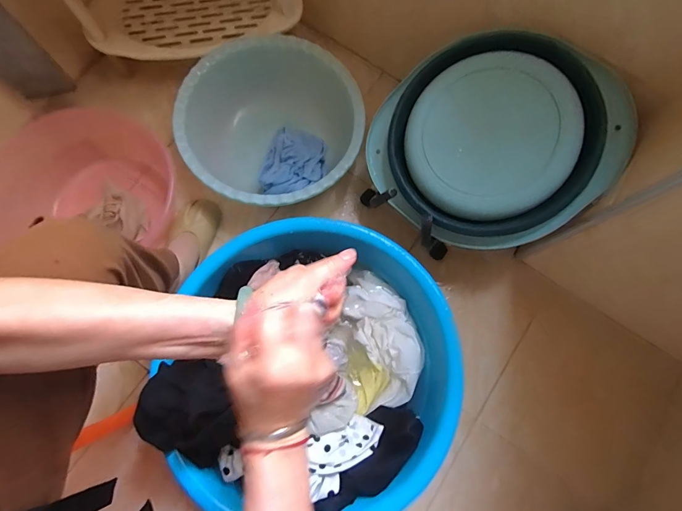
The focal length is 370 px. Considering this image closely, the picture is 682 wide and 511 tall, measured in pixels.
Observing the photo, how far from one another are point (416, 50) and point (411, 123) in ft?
0.945

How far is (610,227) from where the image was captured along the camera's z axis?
65.5cm

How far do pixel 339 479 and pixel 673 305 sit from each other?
2.165 ft

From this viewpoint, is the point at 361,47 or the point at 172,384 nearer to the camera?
the point at 172,384

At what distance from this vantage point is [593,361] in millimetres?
714

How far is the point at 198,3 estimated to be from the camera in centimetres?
85.1

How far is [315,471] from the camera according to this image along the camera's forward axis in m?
0.548

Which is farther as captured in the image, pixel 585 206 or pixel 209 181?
pixel 209 181

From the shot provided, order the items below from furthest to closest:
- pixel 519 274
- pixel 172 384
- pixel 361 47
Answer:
1. pixel 361 47
2. pixel 519 274
3. pixel 172 384

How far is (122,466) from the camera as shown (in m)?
0.689

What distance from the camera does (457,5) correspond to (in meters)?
0.701

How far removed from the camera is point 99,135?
0.790 m

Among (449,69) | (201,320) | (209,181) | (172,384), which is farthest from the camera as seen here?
(209,181)

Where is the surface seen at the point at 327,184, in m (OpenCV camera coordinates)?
(-0.027, -0.137, 0.710)

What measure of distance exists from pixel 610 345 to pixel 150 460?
92.2 centimetres

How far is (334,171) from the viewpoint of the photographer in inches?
28.10

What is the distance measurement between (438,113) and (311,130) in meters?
0.322

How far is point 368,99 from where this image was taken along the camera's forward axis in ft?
3.024

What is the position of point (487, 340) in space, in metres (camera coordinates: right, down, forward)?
(0.305, 0.179, 0.765)

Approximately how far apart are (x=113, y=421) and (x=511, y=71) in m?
0.912

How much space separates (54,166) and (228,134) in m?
0.380

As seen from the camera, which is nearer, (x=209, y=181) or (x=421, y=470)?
(x=421, y=470)

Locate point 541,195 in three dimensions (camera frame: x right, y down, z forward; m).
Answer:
(0.322, -0.096, 0.588)
